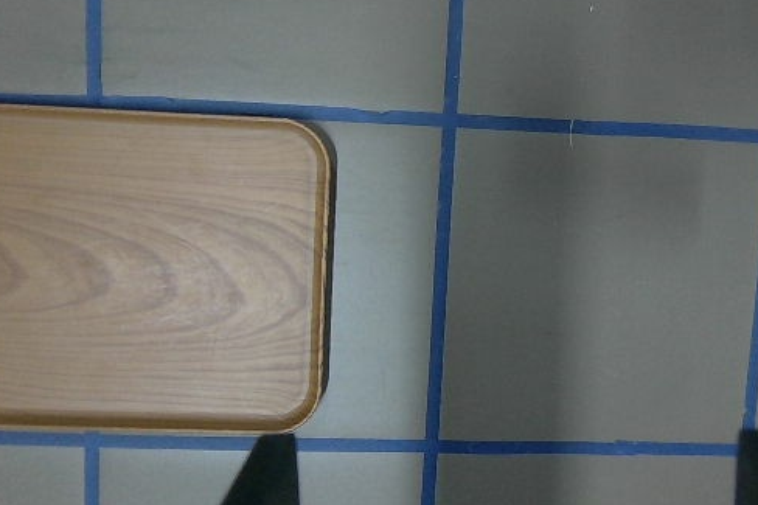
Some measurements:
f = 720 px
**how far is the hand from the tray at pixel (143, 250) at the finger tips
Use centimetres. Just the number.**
41.2

